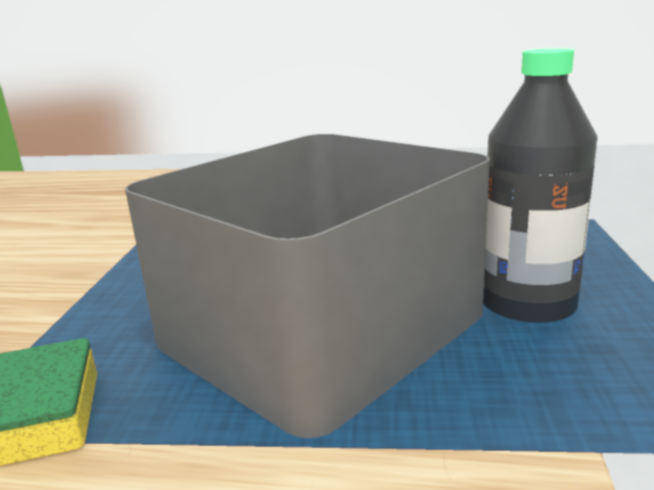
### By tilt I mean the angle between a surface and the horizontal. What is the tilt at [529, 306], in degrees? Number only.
89

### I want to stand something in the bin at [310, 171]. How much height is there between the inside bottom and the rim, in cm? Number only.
11.0

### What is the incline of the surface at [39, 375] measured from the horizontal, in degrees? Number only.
0

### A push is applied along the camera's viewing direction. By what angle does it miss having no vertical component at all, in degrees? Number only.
22

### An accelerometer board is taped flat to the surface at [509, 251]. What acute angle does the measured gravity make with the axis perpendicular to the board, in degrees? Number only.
90

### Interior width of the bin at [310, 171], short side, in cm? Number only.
15.9

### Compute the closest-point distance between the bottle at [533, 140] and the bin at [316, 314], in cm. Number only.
0.4

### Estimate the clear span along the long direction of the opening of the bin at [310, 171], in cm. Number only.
17.9

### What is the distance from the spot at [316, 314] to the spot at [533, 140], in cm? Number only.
17.8

